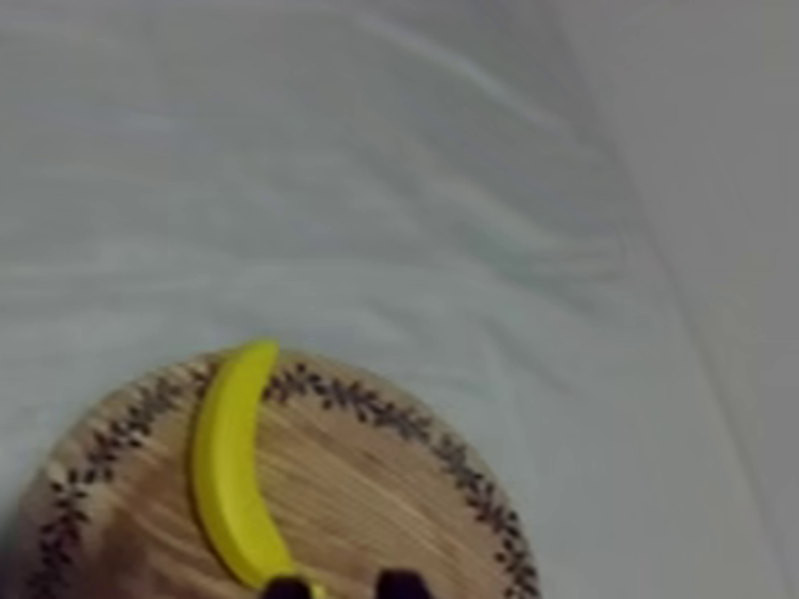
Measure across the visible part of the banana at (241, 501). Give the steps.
Physical span ≈ 12.2 cm
Opposite edges: (228, 355), (249, 585)
Span in the image = √((249 − 228)² + (585 − 355)²) = 231 px
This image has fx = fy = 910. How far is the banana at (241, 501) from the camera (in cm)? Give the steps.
Distance from the camera = focal length × physical span ÷ span in the image = 910 × 12.2 ÷ 231 = 48.1 cm
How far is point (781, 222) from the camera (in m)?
0.616
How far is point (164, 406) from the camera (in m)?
0.482
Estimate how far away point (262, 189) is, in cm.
56.9
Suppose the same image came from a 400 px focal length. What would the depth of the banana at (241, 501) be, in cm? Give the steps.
Distance from the camera = focal length × physical span ÷ span in the image = 400 × 12.2 ÷ 231 = 21.1 cm
